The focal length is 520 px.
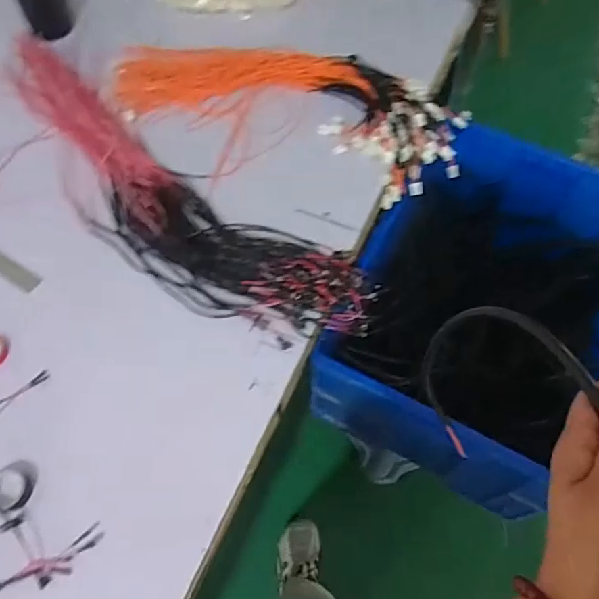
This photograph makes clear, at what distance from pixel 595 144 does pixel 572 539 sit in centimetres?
200.2

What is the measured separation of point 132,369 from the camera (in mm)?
693

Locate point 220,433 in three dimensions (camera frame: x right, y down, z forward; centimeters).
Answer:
(-11.5, 19.4, 74.9)

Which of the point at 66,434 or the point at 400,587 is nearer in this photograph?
the point at 66,434

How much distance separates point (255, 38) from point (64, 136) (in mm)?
414

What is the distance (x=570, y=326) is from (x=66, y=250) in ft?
2.593

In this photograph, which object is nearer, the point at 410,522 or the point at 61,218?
the point at 61,218

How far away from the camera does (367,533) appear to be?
1.133 metres

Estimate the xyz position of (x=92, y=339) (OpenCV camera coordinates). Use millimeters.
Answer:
(-270, 52, 677)

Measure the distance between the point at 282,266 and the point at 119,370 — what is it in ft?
0.839

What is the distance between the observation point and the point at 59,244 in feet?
2.434

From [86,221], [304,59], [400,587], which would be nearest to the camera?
[86,221]

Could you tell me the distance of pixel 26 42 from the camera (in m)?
0.960

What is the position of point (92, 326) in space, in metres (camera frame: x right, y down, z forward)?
(-0.271, 0.036, 0.681)

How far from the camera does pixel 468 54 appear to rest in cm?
171.9

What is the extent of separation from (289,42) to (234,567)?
3.658 ft

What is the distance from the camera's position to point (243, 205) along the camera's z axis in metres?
0.800

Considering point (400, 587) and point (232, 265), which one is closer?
point (232, 265)

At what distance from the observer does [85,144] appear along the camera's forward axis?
82.9 cm

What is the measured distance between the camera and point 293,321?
26.67 inches

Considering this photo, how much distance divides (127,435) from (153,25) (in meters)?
0.760

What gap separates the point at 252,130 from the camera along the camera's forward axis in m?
0.850

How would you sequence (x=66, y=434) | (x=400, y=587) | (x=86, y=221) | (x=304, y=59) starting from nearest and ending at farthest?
(x=66, y=434)
(x=86, y=221)
(x=304, y=59)
(x=400, y=587)
